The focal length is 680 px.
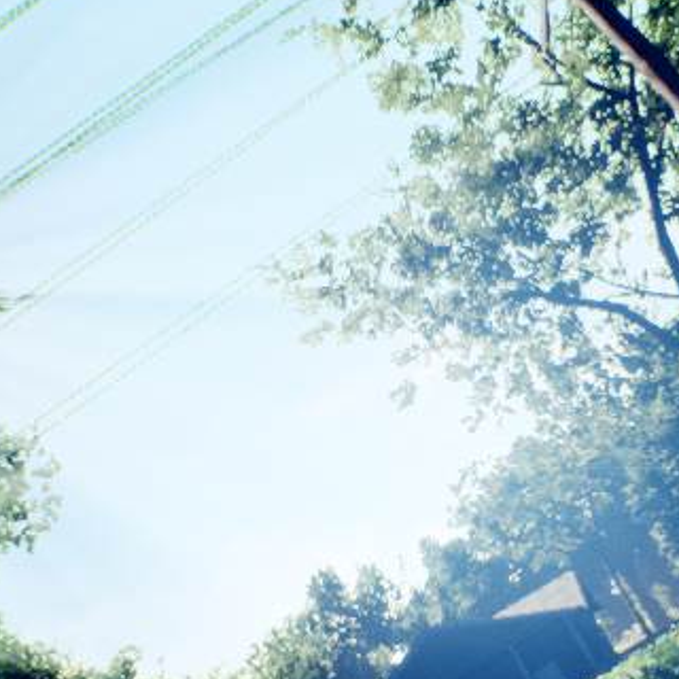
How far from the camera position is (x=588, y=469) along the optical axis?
68829 mm

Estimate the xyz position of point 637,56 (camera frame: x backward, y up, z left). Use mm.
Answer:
(-6557, 2590, -2835)

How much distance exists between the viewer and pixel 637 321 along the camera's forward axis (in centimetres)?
2227

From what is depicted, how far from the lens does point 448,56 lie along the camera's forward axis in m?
20.2

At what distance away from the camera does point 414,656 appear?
2603 centimetres

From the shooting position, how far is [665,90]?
6327 millimetres

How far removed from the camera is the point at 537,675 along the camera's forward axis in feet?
92.3

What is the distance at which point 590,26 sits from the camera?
19010mm

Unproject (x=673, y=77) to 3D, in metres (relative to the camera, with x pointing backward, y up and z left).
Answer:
(-6.29, 2.33, -3.07)

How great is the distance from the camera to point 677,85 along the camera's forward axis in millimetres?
6243

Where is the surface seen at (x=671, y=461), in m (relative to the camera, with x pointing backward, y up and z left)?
(-52.81, -10.23, -27.90)

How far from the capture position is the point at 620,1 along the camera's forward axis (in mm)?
18299
